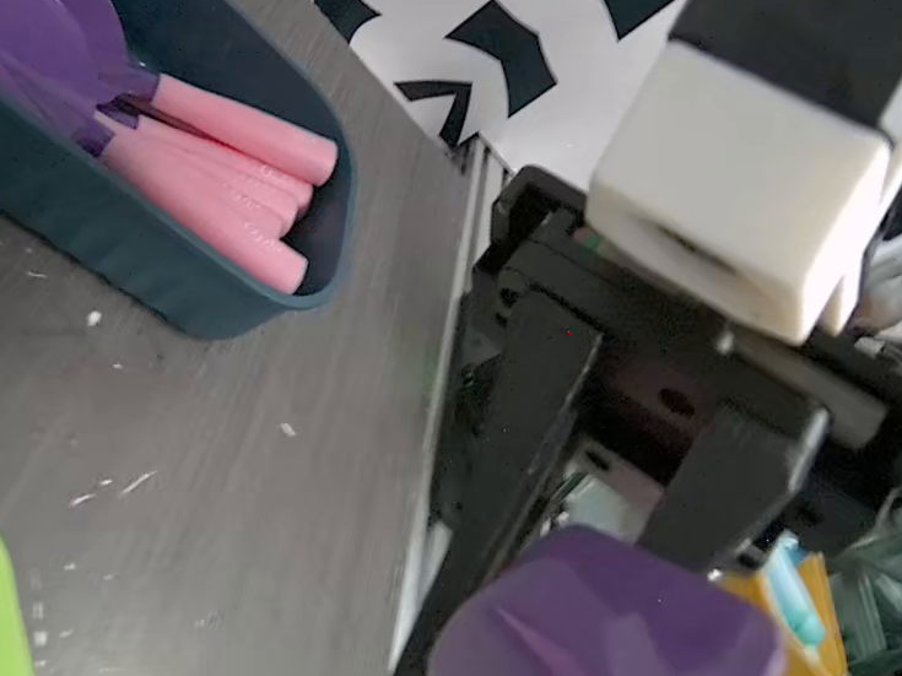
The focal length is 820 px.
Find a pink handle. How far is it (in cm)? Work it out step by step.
Pixel: (221, 118)
Opposite edges: (158, 88), (334, 168)
Size in pixels = sqrt((334 - 158)^2 + (168 - 88)^2) = 193 px
Physical size ≈ 9.9 cm
Depth = focal length * physical size / size in pixels = 820 * 9.9 / 193 = 42.1 cm
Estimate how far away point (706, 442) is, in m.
0.156
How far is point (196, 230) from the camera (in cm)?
36.9
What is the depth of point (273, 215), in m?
0.410
